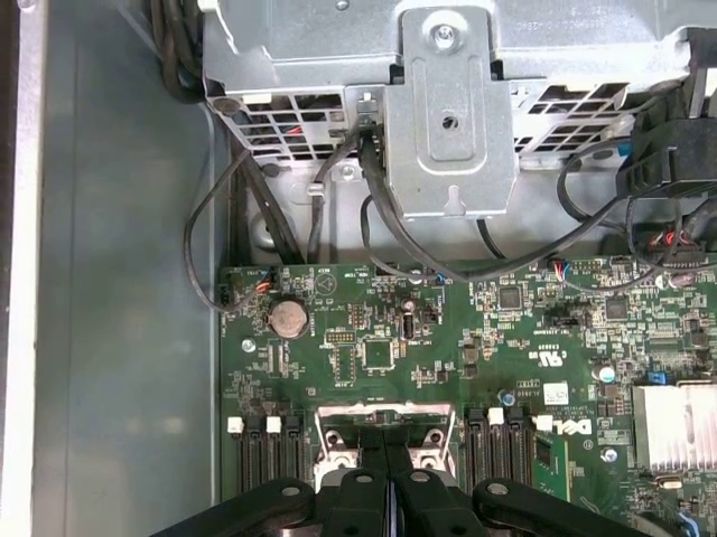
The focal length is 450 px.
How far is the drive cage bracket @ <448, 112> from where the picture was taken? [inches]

6.7 inches

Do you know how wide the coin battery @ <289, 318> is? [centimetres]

2.1 centimetres

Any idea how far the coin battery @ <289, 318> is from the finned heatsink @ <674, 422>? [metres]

0.209 metres

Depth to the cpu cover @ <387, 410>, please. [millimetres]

243 millimetres

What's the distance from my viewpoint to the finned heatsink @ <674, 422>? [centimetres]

22.8 centimetres

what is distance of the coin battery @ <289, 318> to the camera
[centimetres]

24.3 centimetres

